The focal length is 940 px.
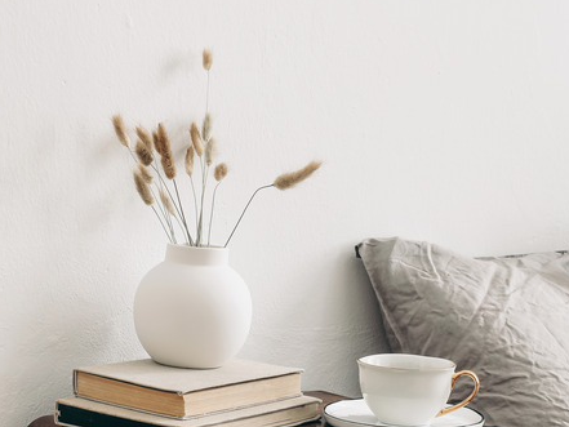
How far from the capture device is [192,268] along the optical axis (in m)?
1.10

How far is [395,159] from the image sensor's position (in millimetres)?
1503

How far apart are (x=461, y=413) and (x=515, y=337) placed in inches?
8.0

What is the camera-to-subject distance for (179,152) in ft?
4.10

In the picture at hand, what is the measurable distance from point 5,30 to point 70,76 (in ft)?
0.31

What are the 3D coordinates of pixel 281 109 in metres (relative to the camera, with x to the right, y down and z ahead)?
(0.00, -0.15, 1.36)

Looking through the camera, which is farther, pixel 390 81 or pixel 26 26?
pixel 390 81

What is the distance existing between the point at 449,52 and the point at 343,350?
1.73 feet

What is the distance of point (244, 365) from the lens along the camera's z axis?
44.8 inches

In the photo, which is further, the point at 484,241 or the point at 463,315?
the point at 484,241

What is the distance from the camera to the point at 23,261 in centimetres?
112

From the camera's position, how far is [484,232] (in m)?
1.64

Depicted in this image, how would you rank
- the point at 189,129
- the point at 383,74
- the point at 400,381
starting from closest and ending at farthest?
the point at 400,381 → the point at 189,129 → the point at 383,74

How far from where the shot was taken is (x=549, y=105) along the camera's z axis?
1.73 m

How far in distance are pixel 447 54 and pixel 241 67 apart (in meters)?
0.42

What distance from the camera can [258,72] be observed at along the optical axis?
4.36 ft

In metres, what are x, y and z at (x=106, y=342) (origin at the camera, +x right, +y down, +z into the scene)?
(-0.23, 0.16, 1.20)

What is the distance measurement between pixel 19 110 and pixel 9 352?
288 mm

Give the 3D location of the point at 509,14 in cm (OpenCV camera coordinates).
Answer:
(39, -35, 166)

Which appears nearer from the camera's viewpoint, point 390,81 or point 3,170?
point 3,170

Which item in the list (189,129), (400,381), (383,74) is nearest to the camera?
(400,381)

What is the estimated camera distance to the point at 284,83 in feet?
4.46

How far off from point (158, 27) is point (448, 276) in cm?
54
